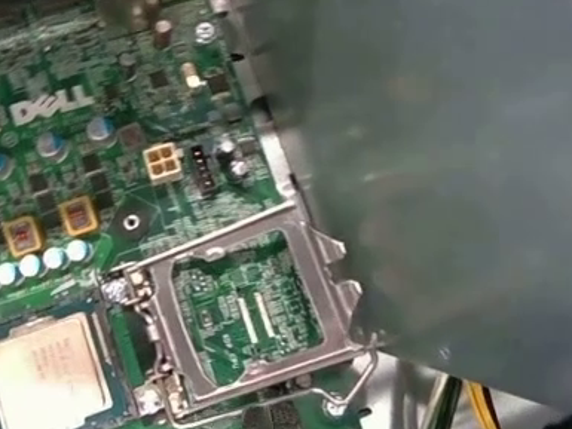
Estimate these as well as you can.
### What distance is the metal socket bracket at (247, 315) from the camera at?
194 mm

### Give me the depth of the cpu at (43, 373).
174 mm

### the depth at the point at (80, 109)?
192 mm

